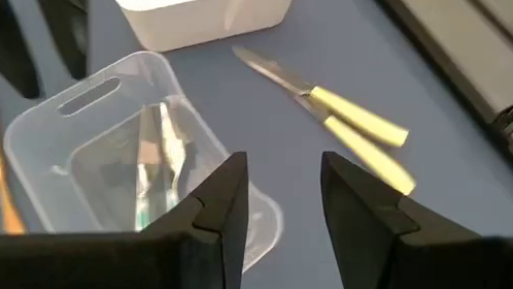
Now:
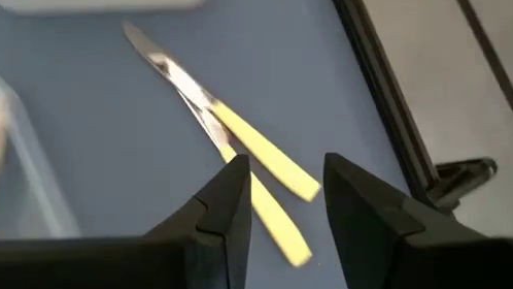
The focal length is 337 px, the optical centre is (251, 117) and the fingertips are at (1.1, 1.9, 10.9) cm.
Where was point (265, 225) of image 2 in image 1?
[372, 168]
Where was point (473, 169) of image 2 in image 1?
out of view
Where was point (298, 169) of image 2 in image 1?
[386, 123]
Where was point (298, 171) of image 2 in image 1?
[388, 127]
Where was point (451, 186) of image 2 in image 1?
[512, 117]
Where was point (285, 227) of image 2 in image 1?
[388, 167]
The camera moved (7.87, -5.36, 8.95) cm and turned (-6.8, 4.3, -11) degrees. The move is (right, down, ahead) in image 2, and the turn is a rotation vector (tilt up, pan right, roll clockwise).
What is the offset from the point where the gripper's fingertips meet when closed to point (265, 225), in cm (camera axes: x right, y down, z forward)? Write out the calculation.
Match in image 1: (372, 168)
Lens distortion: small
Corrected for the turn = (372, 168) rotated by (6.8, -4.3, 11) degrees = (335, 146)
Disparity in y = 146 − 225 = -79 px
Pixels from centre = 146 − 117 = 29 px
Depth = (focal length × move down − pixels from centre × move ahead) ÷ disparity = (337 × (-5.36) − 29 × 8.95) ÷ (-79) = (-1806.32 − 259.55) ÷ (-79) = -2065.87 ÷ (-79) = 26.2 cm
Right of the camera = (x − centre x) × depth ÷ focal length = (265 − 251) × 26.2 ÷ 337 = 1.1 cm
Down from the camera = (y − centre y) × depth ÷ focal length = (225 − 117) × 26.2 ÷ 337 = 8.4 cm
Offset = (right, down, depth) − fingertips = (1.1, 8.4, 26.2) − (1.1, 1.9, 10.9) = (0.0, 6.5, 15.3) cm
Between the fingers? no
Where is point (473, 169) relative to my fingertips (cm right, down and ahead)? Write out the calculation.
Match in image 1: out of view, so can't triangulate
Depth by eye ≈ 29.8 cm
Right of the camera ≈ 19.8 cm
Down from the camera ≈ 4.7 cm
Offset = (right, down, depth) − fingertips = (19.8, 4.7, 29.8) − (1.1, 1.9, 10.9) = (18.7, 2.8, 18.9) cm
Between the fingers? no
